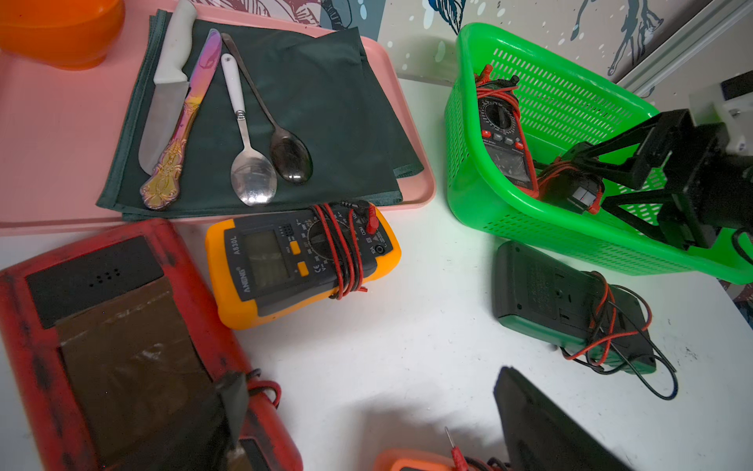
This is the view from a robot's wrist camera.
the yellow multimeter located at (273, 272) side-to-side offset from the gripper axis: left by 0.067 m
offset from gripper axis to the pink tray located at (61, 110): left by 0.261 m; up by 0.073 m
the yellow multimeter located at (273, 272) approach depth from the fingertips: 0.084 m
